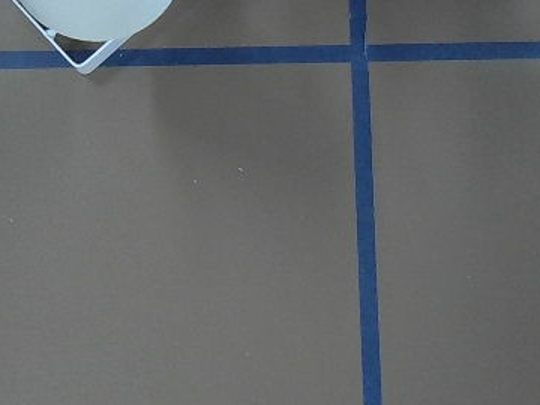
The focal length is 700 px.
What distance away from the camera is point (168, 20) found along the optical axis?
389mm

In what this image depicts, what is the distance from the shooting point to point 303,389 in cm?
37.4

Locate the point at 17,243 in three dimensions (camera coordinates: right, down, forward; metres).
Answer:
(-0.137, 0.022, 0.376)

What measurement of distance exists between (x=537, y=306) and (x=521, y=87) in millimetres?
121

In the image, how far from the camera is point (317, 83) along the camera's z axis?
388 mm

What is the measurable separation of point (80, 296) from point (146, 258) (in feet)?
0.133

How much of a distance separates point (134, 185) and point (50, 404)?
0.125m

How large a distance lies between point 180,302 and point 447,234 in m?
0.150

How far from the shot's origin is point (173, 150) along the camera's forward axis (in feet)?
1.255

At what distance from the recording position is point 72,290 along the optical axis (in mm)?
375

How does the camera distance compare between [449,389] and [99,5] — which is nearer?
[99,5]

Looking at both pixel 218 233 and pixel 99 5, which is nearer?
pixel 99 5

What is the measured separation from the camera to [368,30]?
391mm

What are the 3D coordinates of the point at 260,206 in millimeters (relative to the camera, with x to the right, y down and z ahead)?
(-5, 2, 381)

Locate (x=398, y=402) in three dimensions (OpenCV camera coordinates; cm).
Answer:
(6.9, 10.8, 37.5)

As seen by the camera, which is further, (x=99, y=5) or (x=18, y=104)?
(x=18, y=104)

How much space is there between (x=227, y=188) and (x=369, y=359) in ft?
0.395

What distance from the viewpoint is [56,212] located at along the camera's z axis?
37.8cm

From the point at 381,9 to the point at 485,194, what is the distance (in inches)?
4.63

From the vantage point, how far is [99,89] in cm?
38.4

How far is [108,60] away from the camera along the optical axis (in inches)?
15.18
